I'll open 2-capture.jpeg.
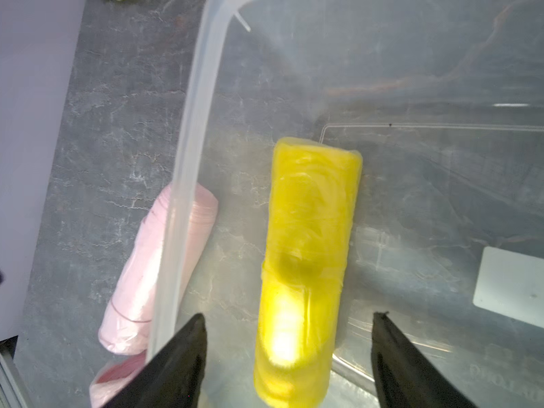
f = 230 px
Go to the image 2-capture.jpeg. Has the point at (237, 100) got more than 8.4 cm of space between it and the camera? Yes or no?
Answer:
Yes
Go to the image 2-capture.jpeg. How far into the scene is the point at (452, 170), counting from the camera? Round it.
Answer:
12 cm
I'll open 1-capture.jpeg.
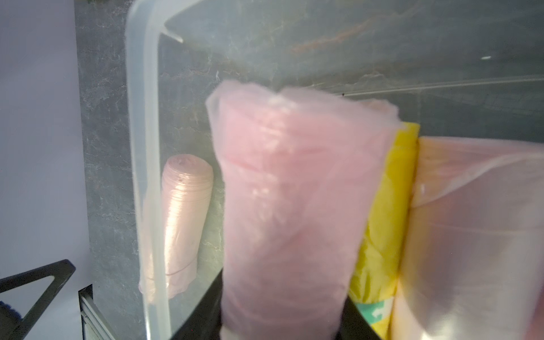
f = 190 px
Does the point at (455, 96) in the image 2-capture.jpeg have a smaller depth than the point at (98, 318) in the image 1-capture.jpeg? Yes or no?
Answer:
Yes
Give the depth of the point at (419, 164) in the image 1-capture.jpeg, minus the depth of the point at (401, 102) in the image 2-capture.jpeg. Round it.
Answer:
-5 cm
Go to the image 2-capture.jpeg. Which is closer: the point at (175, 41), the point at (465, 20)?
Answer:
The point at (465, 20)
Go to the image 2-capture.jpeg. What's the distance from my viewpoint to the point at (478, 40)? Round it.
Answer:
12 cm
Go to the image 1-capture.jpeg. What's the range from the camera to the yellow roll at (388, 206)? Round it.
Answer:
8 cm
